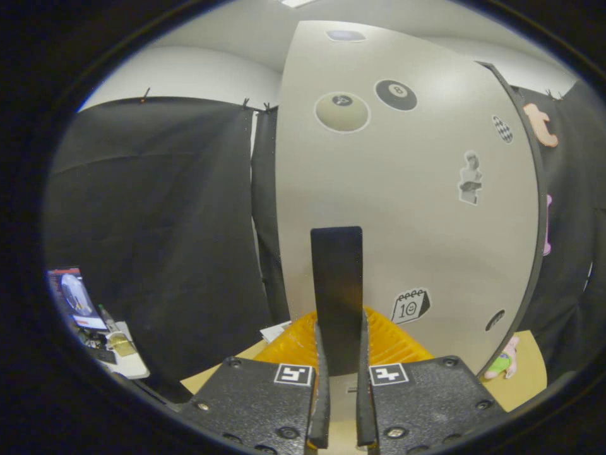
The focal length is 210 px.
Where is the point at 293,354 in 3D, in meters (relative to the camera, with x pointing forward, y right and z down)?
(0.090, -0.008, 0.076)

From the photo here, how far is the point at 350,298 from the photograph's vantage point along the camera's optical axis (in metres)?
0.123

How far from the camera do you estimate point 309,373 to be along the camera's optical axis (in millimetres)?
68

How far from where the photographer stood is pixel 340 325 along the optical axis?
0.123 meters

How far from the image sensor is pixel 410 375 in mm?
54

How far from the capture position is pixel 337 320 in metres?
0.123

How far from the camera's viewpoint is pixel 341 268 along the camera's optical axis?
0.404 feet

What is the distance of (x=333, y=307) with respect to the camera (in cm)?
12.4

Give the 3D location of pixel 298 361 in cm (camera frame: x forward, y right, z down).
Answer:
(8.3, -0.6, 7.6)

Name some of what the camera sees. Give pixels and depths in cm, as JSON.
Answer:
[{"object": "dark flat handle", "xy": [337, 284], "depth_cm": 12.3}]

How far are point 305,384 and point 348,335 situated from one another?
7.1 cm

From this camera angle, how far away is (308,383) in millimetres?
61
